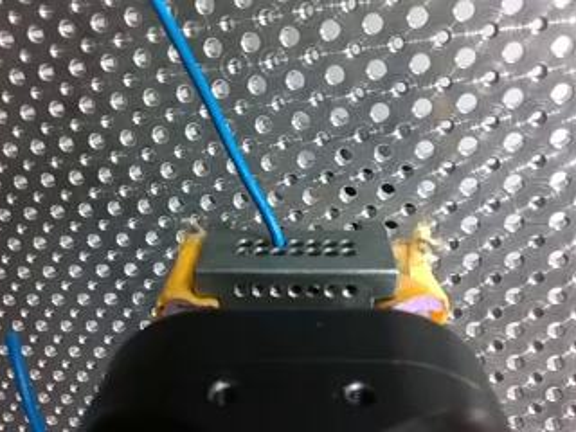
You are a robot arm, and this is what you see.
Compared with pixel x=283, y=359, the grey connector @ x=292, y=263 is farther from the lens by 3.9 centimetres.
